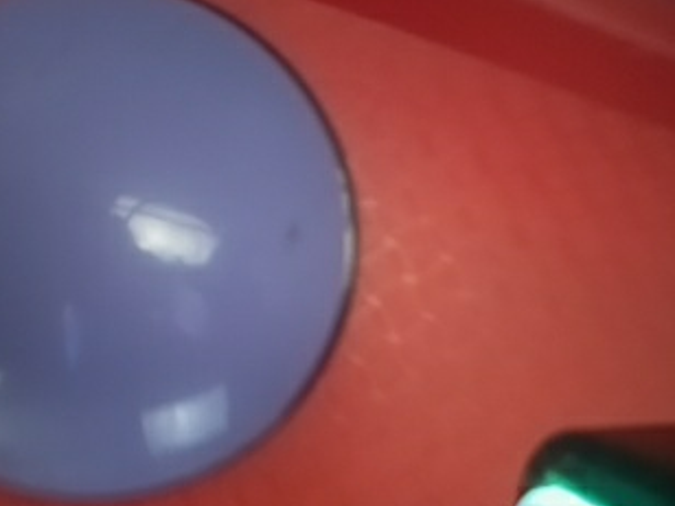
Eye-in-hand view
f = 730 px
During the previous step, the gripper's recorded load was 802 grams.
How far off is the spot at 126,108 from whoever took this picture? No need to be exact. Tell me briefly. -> Along the camera's viewing axis, the spot at 126,108 is 95 mm out.
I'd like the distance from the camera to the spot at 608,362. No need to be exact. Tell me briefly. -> The camera is separated from the spot at 608,362 by 156 mm.
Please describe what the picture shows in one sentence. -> The picture shows a close view of a shiny, rounded, bluish-purple object against a red surface, with part of a dark item with a bright green glow in the lower right corner.
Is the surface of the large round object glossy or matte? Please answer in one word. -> Glossy
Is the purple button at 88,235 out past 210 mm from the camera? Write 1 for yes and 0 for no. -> 0
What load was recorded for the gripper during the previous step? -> 802 grams
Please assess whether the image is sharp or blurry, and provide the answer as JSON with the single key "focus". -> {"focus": "blurry"}
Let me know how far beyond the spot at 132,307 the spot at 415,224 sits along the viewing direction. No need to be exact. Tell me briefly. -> The extra depth of the spot at 415,224 over the spot at 132,307 is 49 mm.
